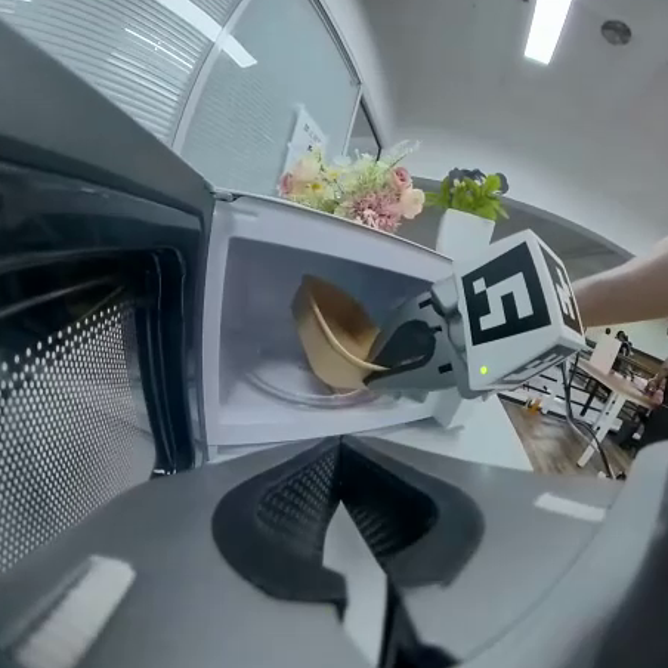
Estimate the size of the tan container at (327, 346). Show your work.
Actual span: about 14.4 cm
Opposite edges: (317, 278), (359, 387)
Span in the image = sqrt((359 - 317)^2 + (387 - 278)^2) = 117 px
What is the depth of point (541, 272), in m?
0.094
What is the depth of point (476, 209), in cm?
25.7
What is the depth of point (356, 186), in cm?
23.7
